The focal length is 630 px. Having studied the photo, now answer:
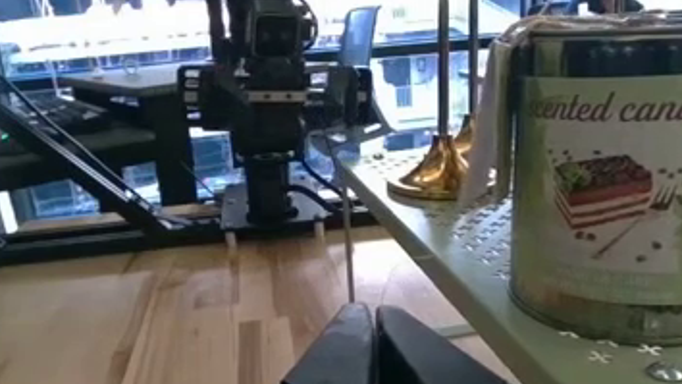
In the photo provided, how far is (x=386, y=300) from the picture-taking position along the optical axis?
22.66 inches

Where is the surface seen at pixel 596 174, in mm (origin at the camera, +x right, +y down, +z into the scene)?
(73, -5, 181)

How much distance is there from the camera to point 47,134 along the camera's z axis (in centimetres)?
77.5

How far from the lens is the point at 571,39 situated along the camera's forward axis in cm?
18.2

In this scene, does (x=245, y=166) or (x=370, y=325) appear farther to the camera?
(x=245, y=166)

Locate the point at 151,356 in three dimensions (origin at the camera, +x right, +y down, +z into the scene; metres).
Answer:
(-0.157, 0.135, 0.504)

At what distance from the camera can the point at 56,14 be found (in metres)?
3.28

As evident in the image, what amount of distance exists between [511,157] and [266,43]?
42.4 cm

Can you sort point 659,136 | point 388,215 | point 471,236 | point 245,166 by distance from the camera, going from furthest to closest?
point 245,166 → point 388,215 → point 471,236 → point 659,136

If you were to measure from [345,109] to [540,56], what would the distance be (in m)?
0.41

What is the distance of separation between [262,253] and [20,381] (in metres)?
0.30

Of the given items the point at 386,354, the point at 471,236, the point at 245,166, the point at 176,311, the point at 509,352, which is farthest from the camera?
the point at 245,166

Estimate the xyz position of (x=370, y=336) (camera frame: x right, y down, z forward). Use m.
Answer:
(0.004, 0.021, 0.090)

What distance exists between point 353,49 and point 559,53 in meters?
3.30

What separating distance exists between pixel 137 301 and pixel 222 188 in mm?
326

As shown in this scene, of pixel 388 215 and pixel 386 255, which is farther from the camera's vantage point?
pixel 386 255

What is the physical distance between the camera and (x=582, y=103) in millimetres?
180

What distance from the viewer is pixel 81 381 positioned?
47.1 cm

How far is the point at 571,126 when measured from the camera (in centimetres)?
18.3

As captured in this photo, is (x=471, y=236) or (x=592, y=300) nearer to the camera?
(x=592, y=300)

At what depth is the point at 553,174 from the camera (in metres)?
0.19

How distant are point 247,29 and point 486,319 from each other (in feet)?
1.46

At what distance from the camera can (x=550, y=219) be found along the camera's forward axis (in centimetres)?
19.3
